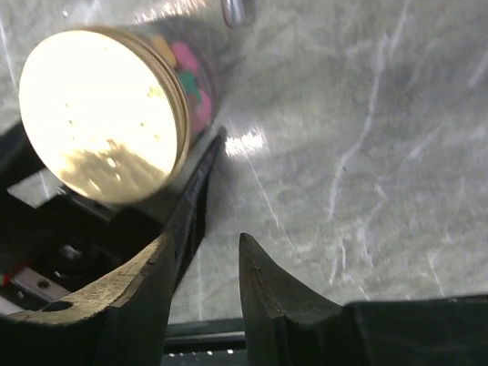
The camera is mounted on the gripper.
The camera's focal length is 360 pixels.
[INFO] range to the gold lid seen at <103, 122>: 16.5 centimetres.
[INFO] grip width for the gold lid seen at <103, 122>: 8.2 centimetres.
